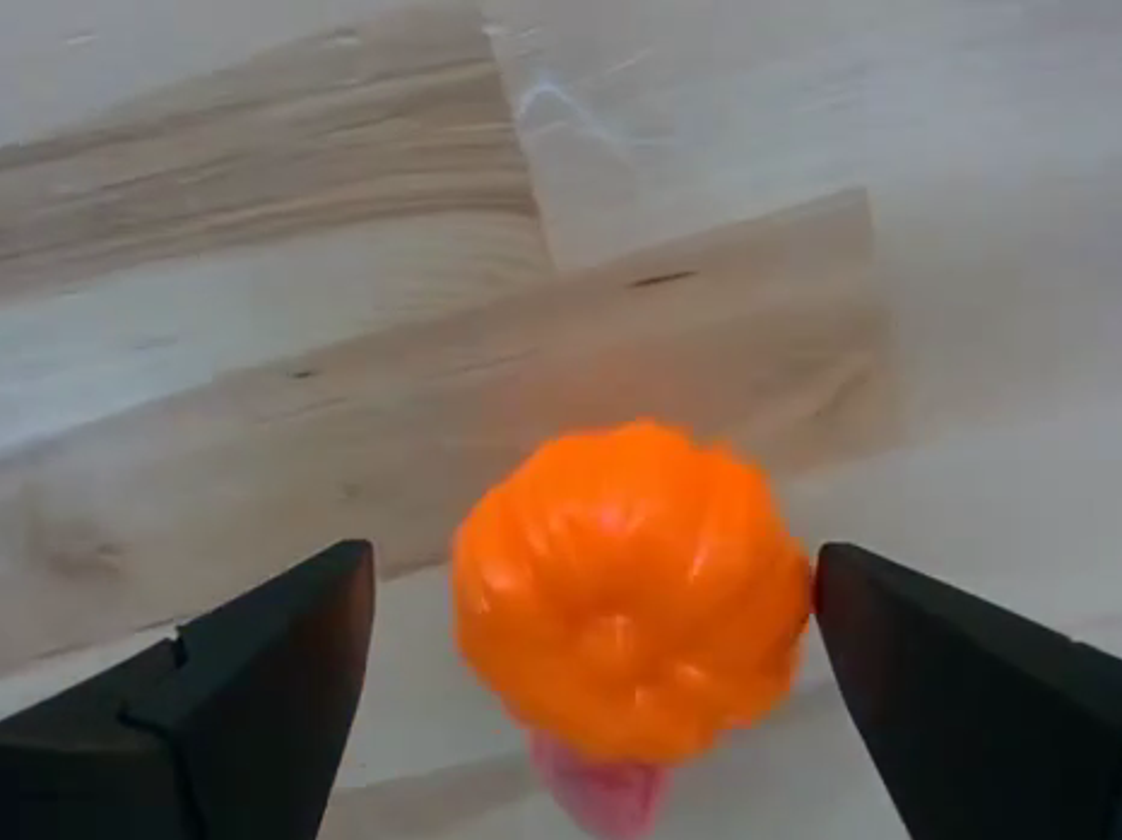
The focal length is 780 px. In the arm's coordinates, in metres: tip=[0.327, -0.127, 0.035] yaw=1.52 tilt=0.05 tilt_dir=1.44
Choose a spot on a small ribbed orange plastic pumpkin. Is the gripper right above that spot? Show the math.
Small ribbed orange plastic pumpkin: pixel (629, 574)
Spot straight below the gripper: (598, 573)
Error right in the image ≈ 0.002 m
Error up in the image ≈ 0.007 m
Image right, in the arm's axes = (cos(yaw), sin(yaw)) = (cos(1.52), sin(1.52)) = (0.051, 0.999)
Image up, in the arm's axes = (-sin(yaw), cos(yaw)) = (-0.999, 0.051)
Move = error right × image right + error up × image up = 0.002 × (0.051, 0.999) + 0.007 × (-0.999, 0.051) = (-0.007, 0.002) m
Goal = tip + move = (0.327, -0.127) + (-0.007, 0.002) = (0.320, -0.125) m
Distance to move = √((-0.007)² + 0.002²) = 0.007 m
Lined up (within 0.02 m)? 0.007 < 0.02, so yes
